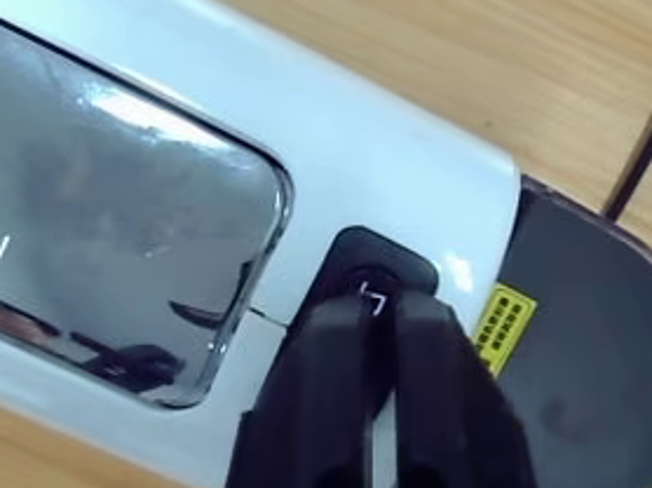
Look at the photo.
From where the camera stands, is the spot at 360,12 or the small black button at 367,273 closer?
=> the small black button at 367,273
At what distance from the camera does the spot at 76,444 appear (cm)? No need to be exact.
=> 35 cm
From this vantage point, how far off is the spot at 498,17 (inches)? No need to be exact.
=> 13 in
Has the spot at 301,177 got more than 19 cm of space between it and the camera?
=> no
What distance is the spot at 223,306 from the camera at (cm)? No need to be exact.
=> 12 cm
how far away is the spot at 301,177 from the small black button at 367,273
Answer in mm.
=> 20 mm
